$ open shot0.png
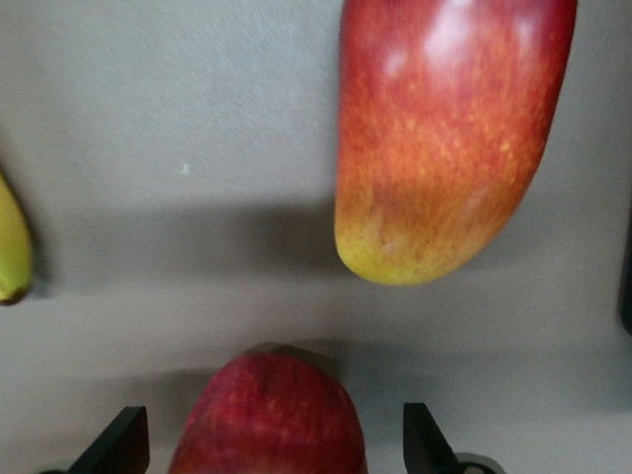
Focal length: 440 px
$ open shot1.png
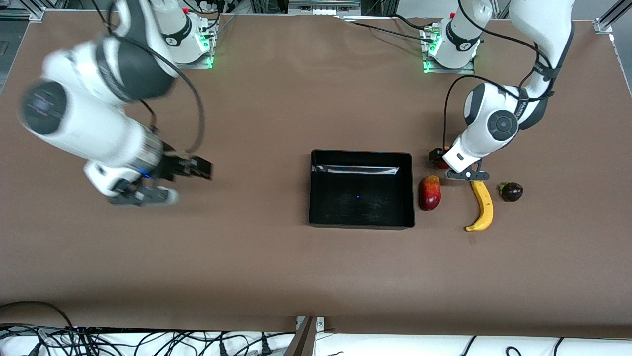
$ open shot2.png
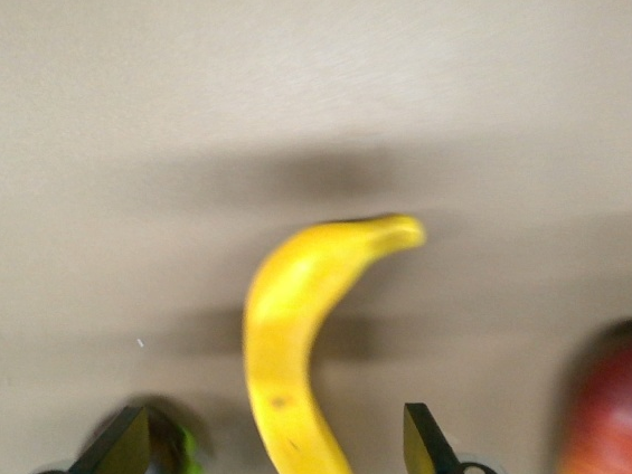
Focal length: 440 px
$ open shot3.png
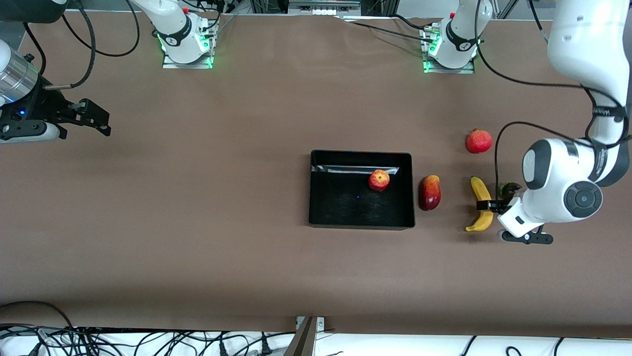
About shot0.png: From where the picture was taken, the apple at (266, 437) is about 0.131 meters away.
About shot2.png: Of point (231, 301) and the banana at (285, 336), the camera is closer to the banana at (285, 336).
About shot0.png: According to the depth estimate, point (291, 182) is 0.166 meters from the camera.
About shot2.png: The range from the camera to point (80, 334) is 0.253 meters.
